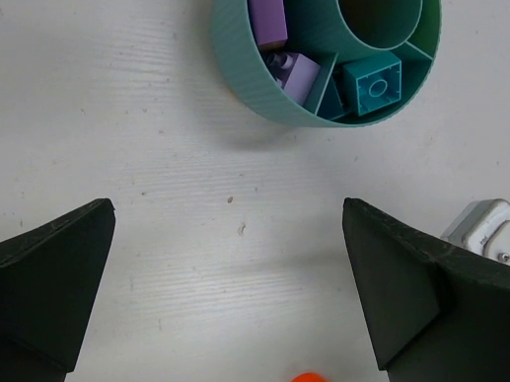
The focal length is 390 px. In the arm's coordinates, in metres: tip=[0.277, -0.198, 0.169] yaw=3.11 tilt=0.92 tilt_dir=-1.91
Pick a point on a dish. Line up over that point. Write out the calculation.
Dish: pixel (236, 41)
Where the gripper would land: (157, 182)
Gap right in the image: about 0.035 m
Gap up in the image: about 0.088 m
Image right, in the arm's axes = (cos(yaw), sin(yaw)) = (cos(3.11), sin(3.11)) = (-1.000, 0.032)
Image up, in the arm's axes = (-sin(yaw), cos(yaw)) = (-0.032, -1.000)
Move = gap right * image right + gap up * image up = 0.035 * (-1.000, 0.032) + 0.088 * (-0.032, -1.000) = (-0.038, -0.087) m
Target = tip + move = (0.277, -0.198) + (-0.038, -0.087) = (0.239, -0.285) m
Distance to move = sqrt((-0.038)^2 + (-0.087)^2) = 0.095 m
Lined up to begin with (within 0.02 m)? 0.095 >= 0.02, so no
